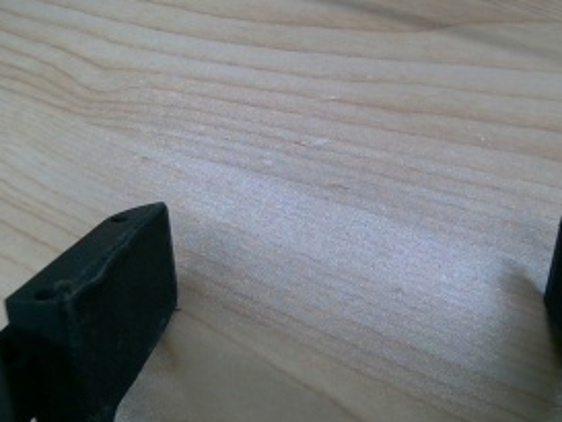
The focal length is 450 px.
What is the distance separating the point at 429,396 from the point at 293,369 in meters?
0.03

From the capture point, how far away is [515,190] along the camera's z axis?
0.11 metres

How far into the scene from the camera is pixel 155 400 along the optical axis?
0.09 m

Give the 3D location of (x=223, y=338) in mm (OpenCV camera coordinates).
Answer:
(-12, 28, 98)

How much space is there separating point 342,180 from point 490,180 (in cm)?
3.8

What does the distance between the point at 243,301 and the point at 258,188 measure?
0.096 ft

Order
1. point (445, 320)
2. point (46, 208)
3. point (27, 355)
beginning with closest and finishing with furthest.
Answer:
point (27, 355), point (445, 320), point (46, 208)

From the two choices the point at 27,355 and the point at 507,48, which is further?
the point at 507,48

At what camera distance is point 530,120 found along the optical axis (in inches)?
4.59

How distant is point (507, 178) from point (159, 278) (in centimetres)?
8.6

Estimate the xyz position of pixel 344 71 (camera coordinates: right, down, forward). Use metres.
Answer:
(0.019, -0.041, 0.130)

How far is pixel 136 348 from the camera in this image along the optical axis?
78 mm

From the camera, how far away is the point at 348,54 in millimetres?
132

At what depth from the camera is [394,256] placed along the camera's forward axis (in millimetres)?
103

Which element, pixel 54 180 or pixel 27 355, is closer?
pixel 27 355

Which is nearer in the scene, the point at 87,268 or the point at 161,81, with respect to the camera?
the point at 87,268

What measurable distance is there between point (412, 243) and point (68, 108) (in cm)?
10.1

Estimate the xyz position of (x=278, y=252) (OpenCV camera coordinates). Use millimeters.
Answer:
(0, 10, 106)

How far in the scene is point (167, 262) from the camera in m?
0.09

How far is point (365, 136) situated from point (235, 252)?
0.05 metres

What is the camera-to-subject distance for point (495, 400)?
0.09 m

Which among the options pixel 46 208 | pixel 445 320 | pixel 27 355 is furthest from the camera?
pixel 46 208

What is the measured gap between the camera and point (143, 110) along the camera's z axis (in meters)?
0.13
